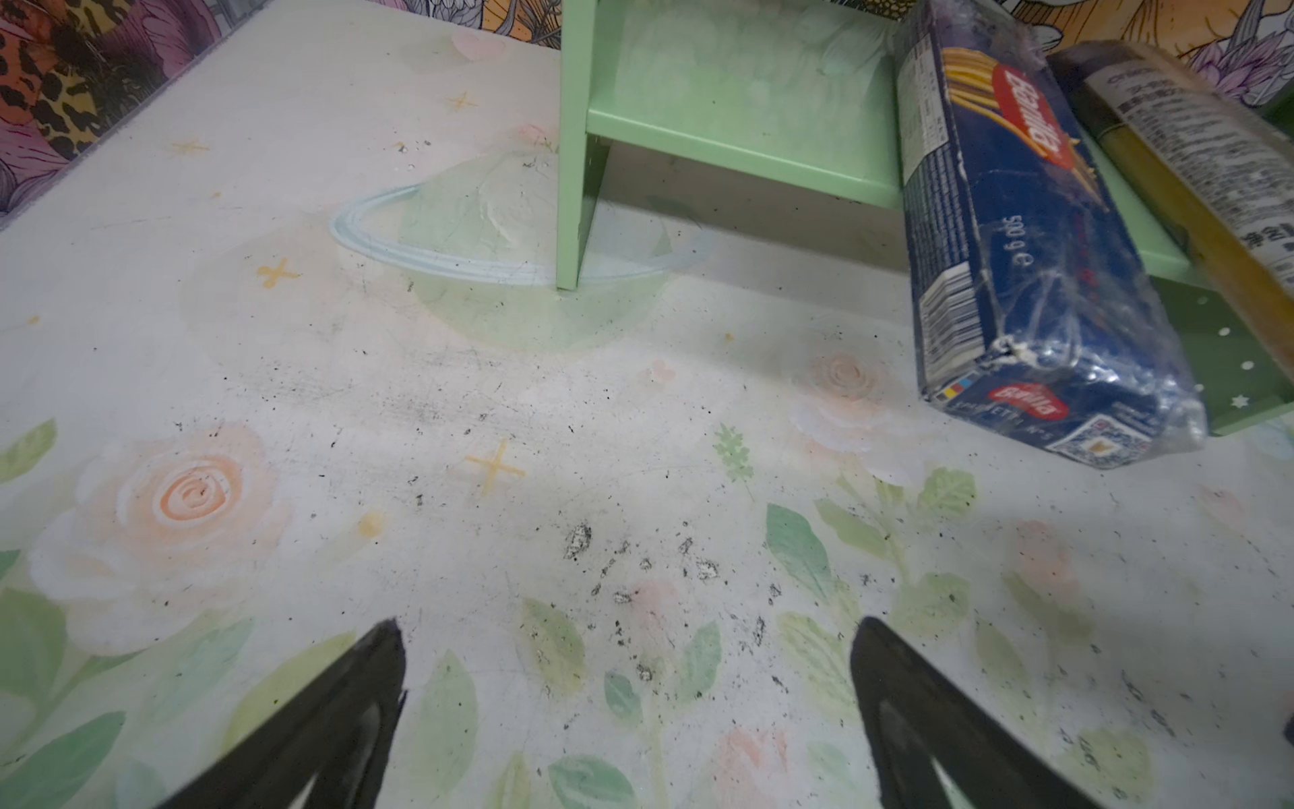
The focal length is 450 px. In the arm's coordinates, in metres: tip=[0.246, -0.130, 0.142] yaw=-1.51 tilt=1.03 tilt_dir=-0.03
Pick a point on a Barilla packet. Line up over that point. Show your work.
Barilla packet: at (1049, 349)
Going straight down, the gripper lands at: (590, 671)
Error right in the picture ≈ 0.122 m
Error up in the picture ≈ 0.072 m
Picture right, in the arm's axes = (cos(yaw), sin(yaw)) = (cos(-1.51), sin(-1.51)) = (0.061, -0.998)
Picture up, in the arm's axes = (-sin(yaw), cos(yaw)) = (0.998, 0.061)
Move = error right × picture right + error up × picture up = 0.122 × (0.061, -0.998) + 0.072 × (0.998, 0.061) = (0.079, -0.117) m
New position = tip + move = (0.246, -0.130) + (0.079, -0.117) = (0.325, -0.247) m
Distance to move = √(0.079² + (-0.117)²) = 0.141 m
Lined up before moving (within 0.02 m)? 0.141 ≥ 0.02, so no
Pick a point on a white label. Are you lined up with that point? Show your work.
White label: at (923, 127)
Going straight down, the gripper lands at: (590, 671)
Error right in the picture ≈ 0.138 m
Error up in the picture ≈ 0.203 m
Picture right, in the arm's axes = (cos(yaw), sin(yaw)) = (cos(-1.51), sin(-1.51)) = (0.061, -0.998)
Picture up, in the arm's axes = (-sin(yaw), cos(yaw)) = (0.998, 0.061)
Move = error right × picture right + error up × picture up = 0.138 × (0.061, -0.998) + 0.203 × (0.998, 0.061) = (0.211, -0.125) m
New position = tip + move = (0.246, -0.130) + (0.211, -0.125) = (0.457, -0.255) m
Distance to move = √(0.211² + (-0.125)²) = 0.245 m
Lined up (within 0.02 m)? 0.245 ≥ 0.02, so no
